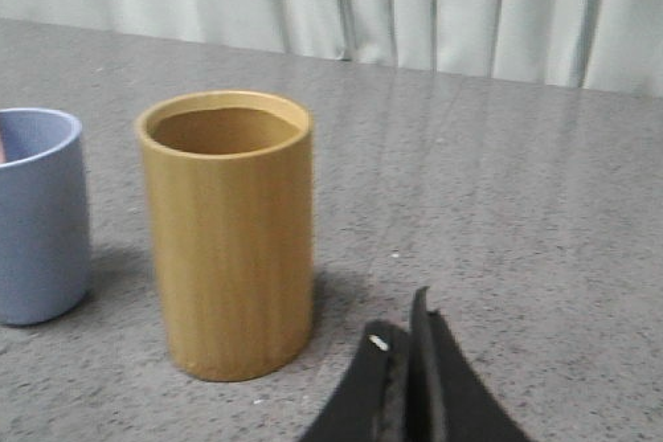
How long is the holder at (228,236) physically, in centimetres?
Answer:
15.1 cm
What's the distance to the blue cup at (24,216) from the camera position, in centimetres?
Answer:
33.3 cm
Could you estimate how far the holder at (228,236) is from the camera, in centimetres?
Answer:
29.9 cm
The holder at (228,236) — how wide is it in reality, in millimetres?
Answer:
77 mm
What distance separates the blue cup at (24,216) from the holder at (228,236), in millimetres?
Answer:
116 mm
